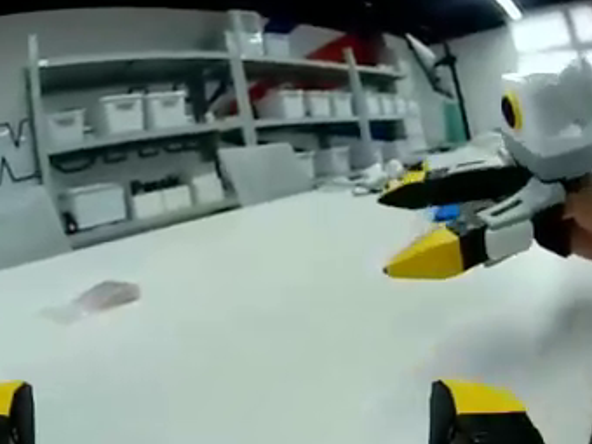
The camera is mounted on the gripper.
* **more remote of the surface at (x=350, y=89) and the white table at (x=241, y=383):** surface at (x=350, y=89)
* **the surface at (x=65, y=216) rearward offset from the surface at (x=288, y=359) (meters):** 1.99
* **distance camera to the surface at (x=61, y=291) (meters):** 0.53
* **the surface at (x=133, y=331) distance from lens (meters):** 0.35
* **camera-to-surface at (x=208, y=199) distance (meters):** 2.89
